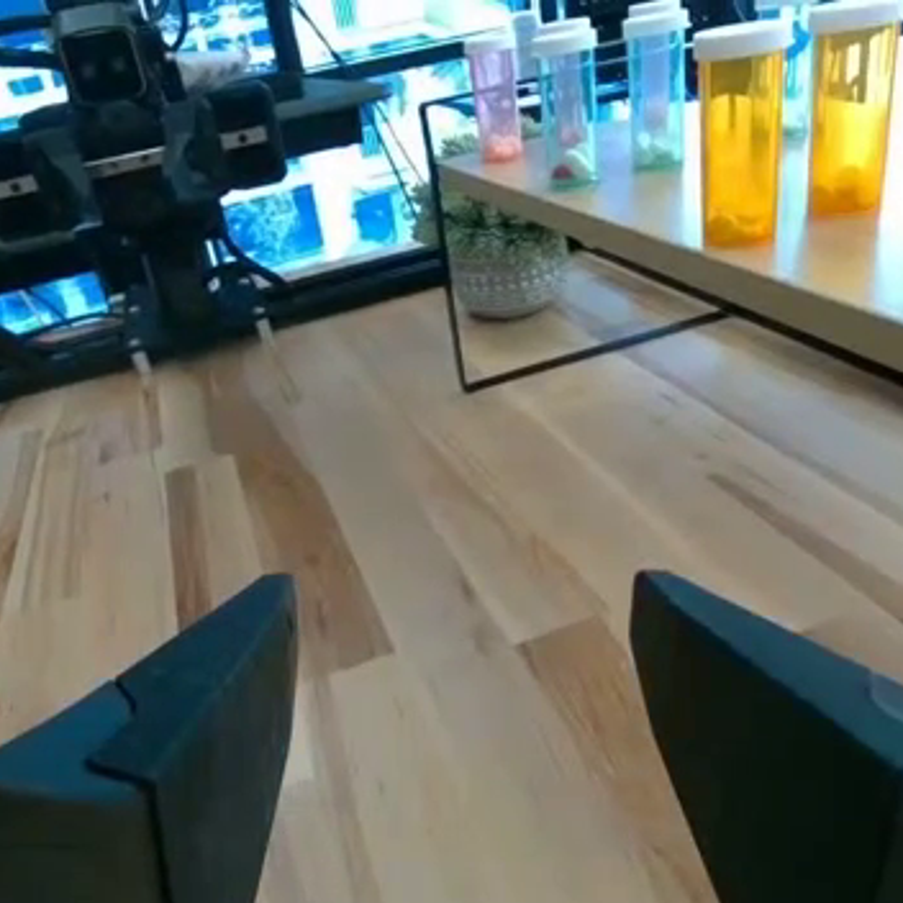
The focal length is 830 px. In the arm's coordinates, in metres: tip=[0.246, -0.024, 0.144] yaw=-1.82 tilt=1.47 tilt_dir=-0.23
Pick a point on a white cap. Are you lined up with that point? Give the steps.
White cap: at (745, 39)
Going straight down, the gripper lands: below the picture
Gap right in the picture: about 0.097 m
Gap up in the picture: about 0.167 m
Picture right, in the arm's axes = (cos(yaw), sin(yaw)) = (cos(-1.82), sin(-1.82)) = (-0.247, -0.969)
Picture up, in the arm's axes = (-sin(yaw), cos(yaw)) = (0.969, -0.247)
Move = gap right * picture right + gap up * picture up = 0.097 * (-0.247, -0.969) + 0.167 * (0.969, -0.247) = (0.138, -0.135) m
Target = tip + move = (0.246, -0.024) + (0.138, -0.135) = (0.384, -0.159) m
Length of the move = sqrt(0.138^2 + (-0.135)^2) = 0.193 m
Lined up (within 0.02 m)? 0.193 >= 0.02, so no
